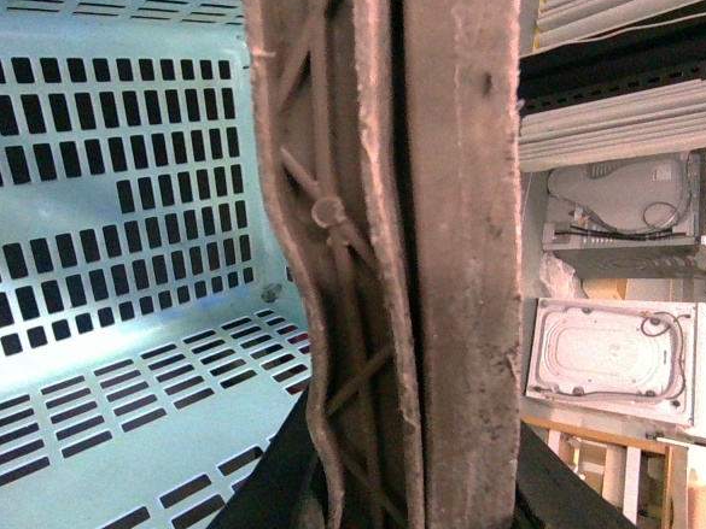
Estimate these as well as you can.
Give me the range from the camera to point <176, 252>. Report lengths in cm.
33.1

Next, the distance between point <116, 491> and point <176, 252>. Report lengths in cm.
16.0

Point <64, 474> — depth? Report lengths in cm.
22.8

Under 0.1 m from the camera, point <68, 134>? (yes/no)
No

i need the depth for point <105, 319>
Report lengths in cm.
31.3

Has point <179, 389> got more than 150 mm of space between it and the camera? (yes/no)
Yes

